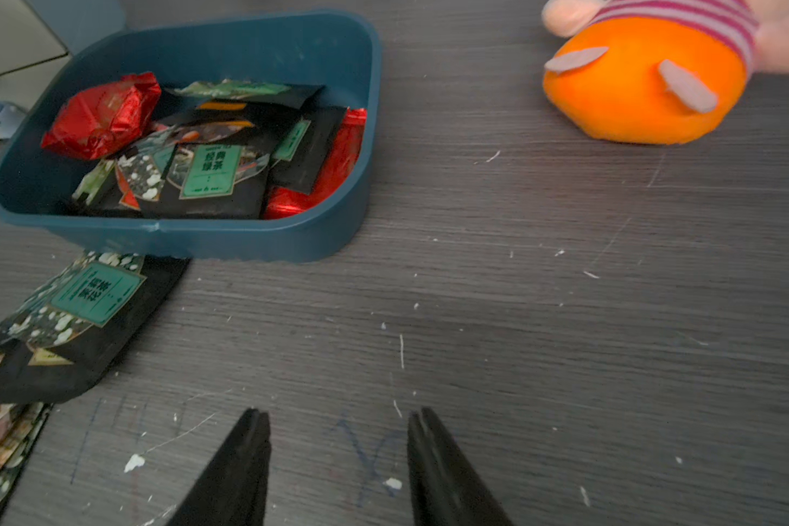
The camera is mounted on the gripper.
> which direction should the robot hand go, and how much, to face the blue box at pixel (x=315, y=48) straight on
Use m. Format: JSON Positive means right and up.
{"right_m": -0.026, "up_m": 0.072}
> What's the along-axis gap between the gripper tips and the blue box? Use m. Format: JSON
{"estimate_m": 0.225}
